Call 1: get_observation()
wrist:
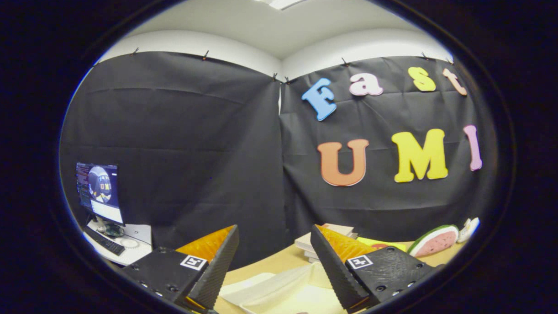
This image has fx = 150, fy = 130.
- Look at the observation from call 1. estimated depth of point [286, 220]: 106.1 centimeters
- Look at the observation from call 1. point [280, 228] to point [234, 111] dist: 105.2 centimeters
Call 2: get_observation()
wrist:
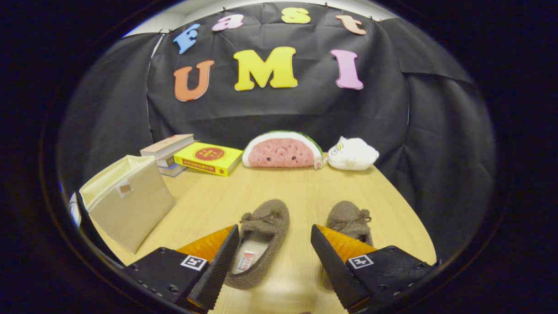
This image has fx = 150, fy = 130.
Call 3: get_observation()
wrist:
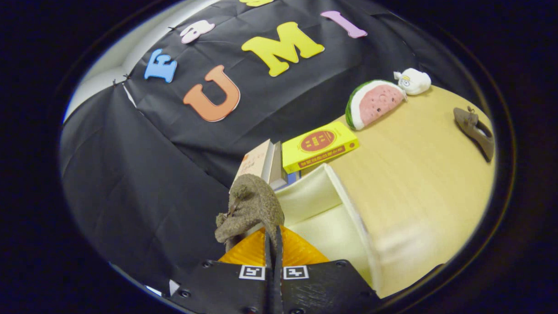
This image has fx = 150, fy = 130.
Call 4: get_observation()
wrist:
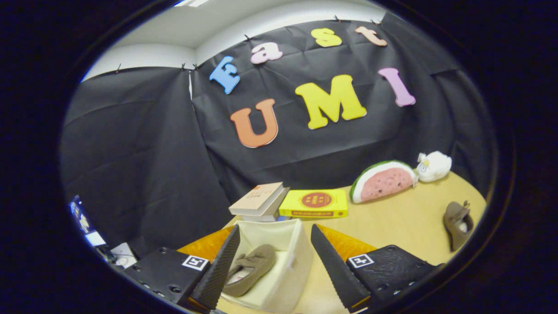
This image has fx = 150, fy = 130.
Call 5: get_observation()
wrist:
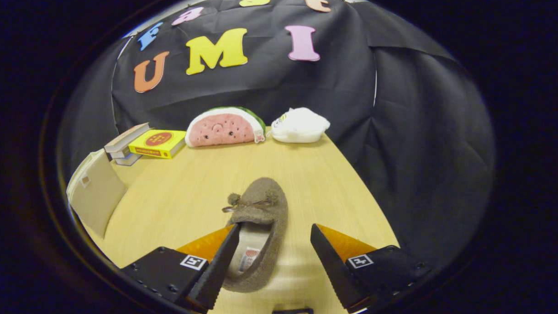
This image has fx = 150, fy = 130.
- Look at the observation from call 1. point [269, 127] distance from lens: 112.3 centimeters
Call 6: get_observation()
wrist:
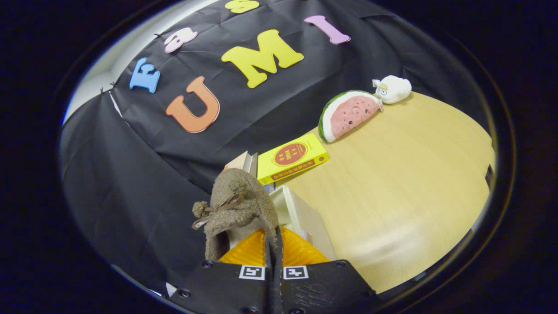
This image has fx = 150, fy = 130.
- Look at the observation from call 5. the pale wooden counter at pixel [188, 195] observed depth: 29.7 centimeters
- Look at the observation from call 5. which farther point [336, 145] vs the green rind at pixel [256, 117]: Point [336, 145]
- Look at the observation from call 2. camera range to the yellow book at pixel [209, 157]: 57.2 centimeters
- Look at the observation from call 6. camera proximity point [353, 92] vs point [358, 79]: Point [353, 92]
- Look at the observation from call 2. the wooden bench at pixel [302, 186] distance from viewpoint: 46.4 centimeters
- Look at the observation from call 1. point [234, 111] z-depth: 94.5 centimeters
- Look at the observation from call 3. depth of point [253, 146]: 87.4 centimeters
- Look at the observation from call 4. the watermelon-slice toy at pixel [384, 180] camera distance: 46.2 centimeters
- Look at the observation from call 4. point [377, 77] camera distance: 61.2 centimeters
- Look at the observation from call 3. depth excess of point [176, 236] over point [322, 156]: 10.5 centimeters
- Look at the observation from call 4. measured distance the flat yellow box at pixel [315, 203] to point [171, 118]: 112.8 centimeters
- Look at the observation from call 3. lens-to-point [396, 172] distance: 29.3 centimeters
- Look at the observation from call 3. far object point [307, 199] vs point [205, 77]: Point [205, 77]
